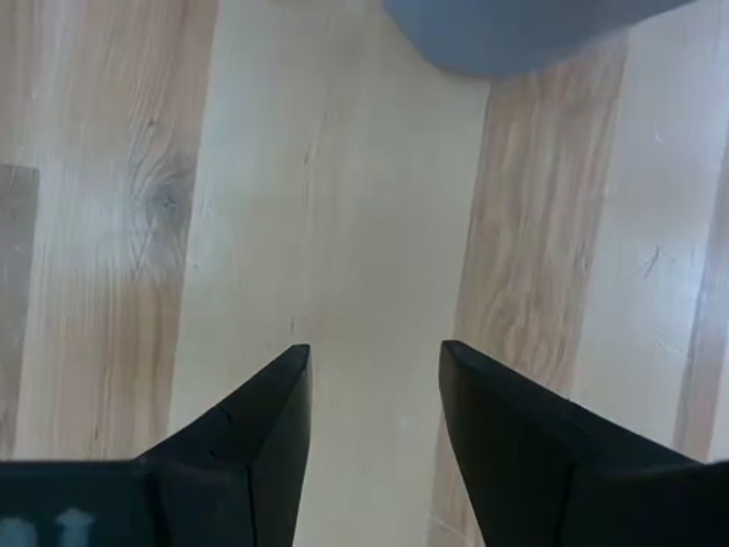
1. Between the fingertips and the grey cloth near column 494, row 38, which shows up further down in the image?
the fingertips
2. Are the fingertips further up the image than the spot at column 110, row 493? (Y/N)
Y
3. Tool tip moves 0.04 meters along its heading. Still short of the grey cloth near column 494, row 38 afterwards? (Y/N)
Y
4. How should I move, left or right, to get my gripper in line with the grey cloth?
right
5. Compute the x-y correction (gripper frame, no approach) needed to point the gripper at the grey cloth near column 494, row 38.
right 0.043 meters; up 0.074 meters
